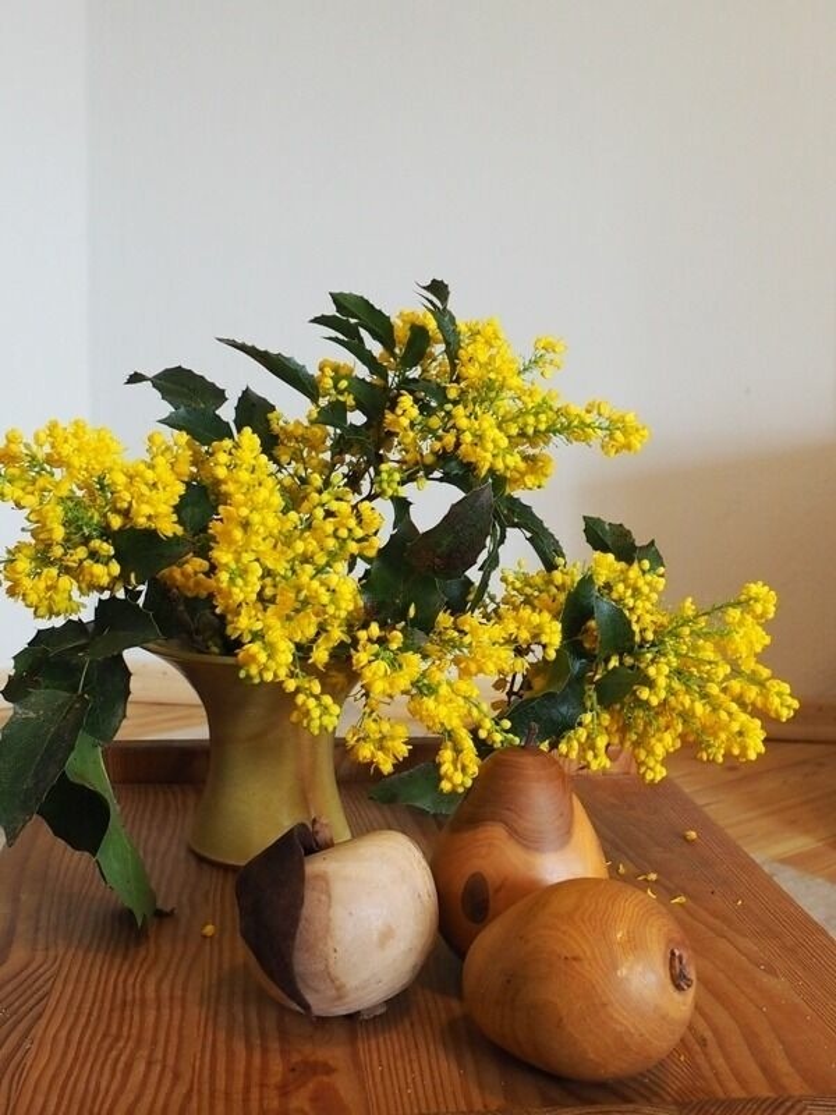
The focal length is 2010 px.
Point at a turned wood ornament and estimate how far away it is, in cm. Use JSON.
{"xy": [583, 980], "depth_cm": 78.8}
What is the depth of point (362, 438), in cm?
96.5
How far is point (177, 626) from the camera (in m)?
0.96
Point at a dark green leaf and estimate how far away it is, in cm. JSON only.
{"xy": [114, 838], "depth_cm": 90.6}
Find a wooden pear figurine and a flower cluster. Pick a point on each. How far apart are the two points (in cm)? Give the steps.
Wooden pear figurine: at (509, 841), depth ≈ 88.5 cm
Flower cluster: at (656, 665), depth ≈ 96.3 cm
Gap across the image ≈ 10.4 cm
Depth gap = 96.3 − 88.5 = 7.8 cm
Distance = √(gap across the image² + depth gap²) = √(10.4² + 7.8²) = 13.0 cm
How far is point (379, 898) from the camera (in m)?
0.83
